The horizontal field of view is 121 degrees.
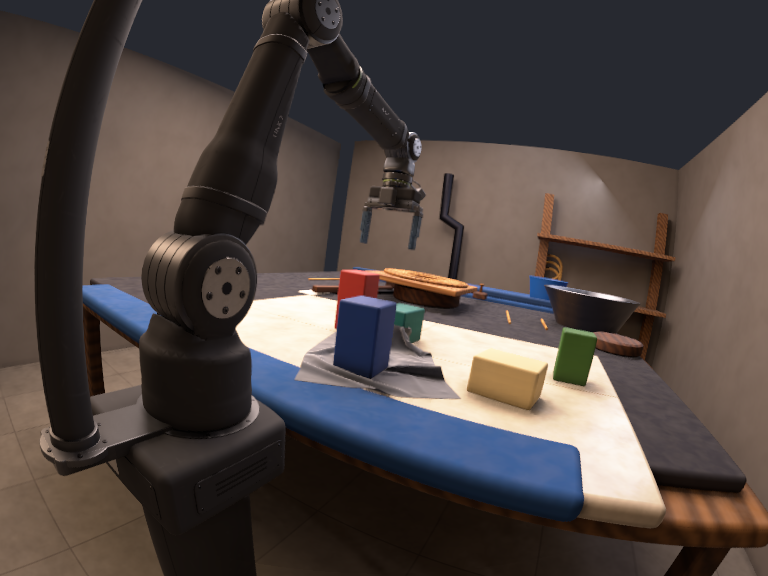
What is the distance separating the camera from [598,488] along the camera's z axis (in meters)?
0.374

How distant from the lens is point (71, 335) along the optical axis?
24.5 centimetres

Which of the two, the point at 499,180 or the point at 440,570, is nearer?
the point at 440,570

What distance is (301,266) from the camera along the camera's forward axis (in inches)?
180.90

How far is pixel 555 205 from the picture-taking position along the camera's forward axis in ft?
11.768

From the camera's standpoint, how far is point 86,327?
115.8 centimetres

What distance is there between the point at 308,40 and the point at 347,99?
151 mm

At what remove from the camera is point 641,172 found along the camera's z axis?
312.0 centimetres

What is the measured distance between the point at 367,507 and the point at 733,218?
116.78 inches

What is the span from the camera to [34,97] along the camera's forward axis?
1397 mm

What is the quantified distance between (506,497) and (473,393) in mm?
322

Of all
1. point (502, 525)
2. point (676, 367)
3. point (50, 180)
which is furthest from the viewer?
point (676, 367)

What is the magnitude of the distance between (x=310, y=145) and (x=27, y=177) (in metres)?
3.288

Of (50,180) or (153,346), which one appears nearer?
(50,180)

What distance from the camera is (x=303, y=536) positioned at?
44.15 inches

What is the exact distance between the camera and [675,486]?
398 mm

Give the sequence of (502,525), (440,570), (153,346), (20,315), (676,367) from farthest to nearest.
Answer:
(676,367)
(20,315)
(502,525)
(440,570)
(153,346)

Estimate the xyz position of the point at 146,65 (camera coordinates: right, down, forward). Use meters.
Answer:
(-1.933, -1.811, 2.125)

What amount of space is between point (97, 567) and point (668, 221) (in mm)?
4901

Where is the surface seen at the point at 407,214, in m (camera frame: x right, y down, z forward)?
(0.285, -0.892, 4.349)

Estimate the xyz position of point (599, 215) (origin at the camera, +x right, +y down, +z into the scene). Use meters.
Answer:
(2.310, -0.777, 3.378)

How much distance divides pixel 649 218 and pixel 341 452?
4039mm
